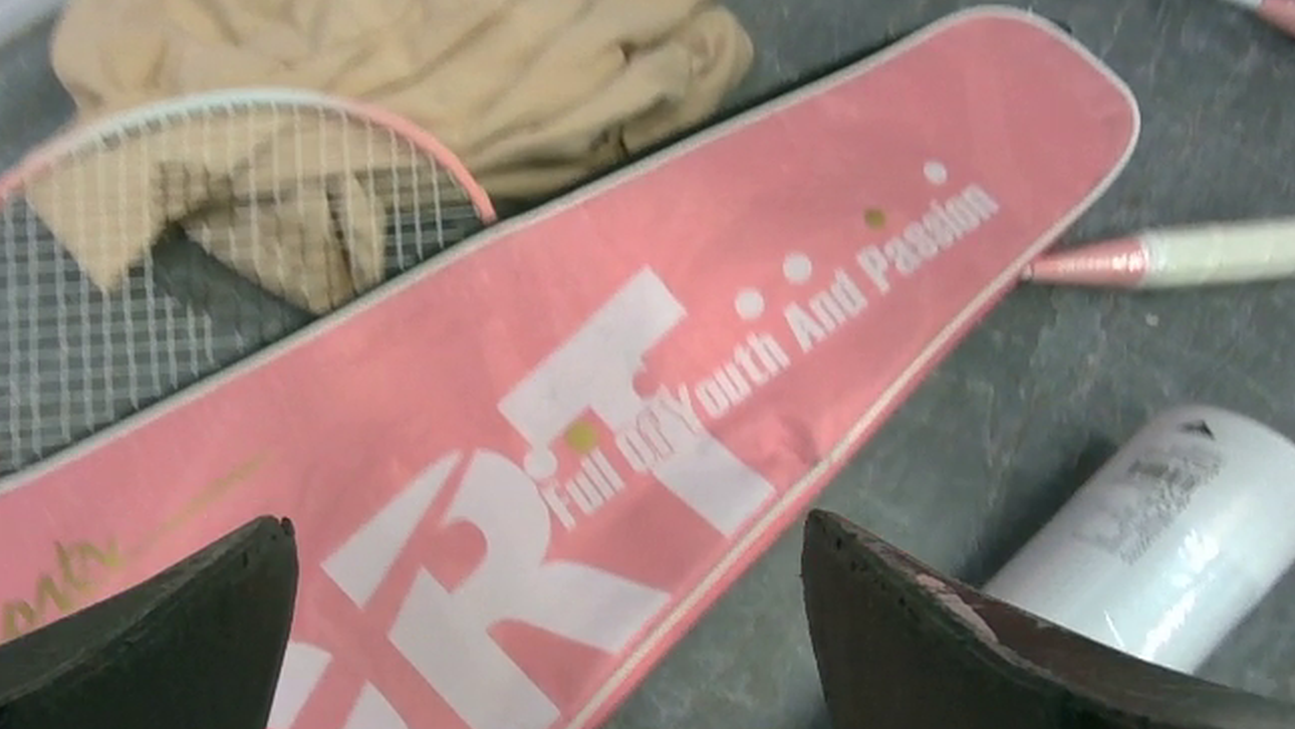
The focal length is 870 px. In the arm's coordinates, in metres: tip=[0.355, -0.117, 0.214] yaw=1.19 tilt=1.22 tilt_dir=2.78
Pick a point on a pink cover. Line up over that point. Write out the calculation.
Pink cover: at (541, 440)
Going straight down, the gripper lands at: (574, 639)
Offset right in the image ≈ -0.012 m
Offset up in the image ≈ 0.074 m
Image right, in the arm's axes = (cos(yaw), sin(yaw)) = (cos(1.19), sin(1.19)) = (0.372, 0.928)
Image up, in the arm's axes = (-sin(yaw), cos(yaw)) = (-0.928, 0.372)
Move = offset right × image right + offset up × image up = -0.012 × (0.372, 0.928) + 0.074 × (-0.928, 0.372) = (-0.073, 0.016) m
New position = tip + move = (0.355, -0.117) + (-0.073, 0.016) = (0.282, -0.101) m
Length of the move = √((-0.073)² + 0.016²) = 0.075 m
Lined up already (within 0.02 m)? 0.075 ≥ 0.02, so no
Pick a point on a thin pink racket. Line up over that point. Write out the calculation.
Thin pink racket: at (227, 209)
Going straight down, the gripper lands at: (574, 639)
Offset right in the image ≈ -0.141 m
Offset up in the image ≈ 0.173 m
Image right, in the arm's axes = (cos(yaw), sin(yaw)) = (cos(1.19), sin(1.19)) = (0.372, 0.928)
Image up, in the arm's axes = (-sin(yaw), cos(yaw)) = (-0.928, 0.372)
Move = offset right × image right + offset up × image up = -0.141 × (0.372, 0.928) + 0.173 × (-0.928, 0.372) = (-0.213, -0.066) m
New position = tip + move = (0.355, -0.117) + (-0.213, -0.066) = (0.142, -0.183) m
Length of the move = √((-0.213)² + (-0.066)²) = 0.223 m
Lined up already (within 0.02 m)? 0.223 ≥ 0.02, so no
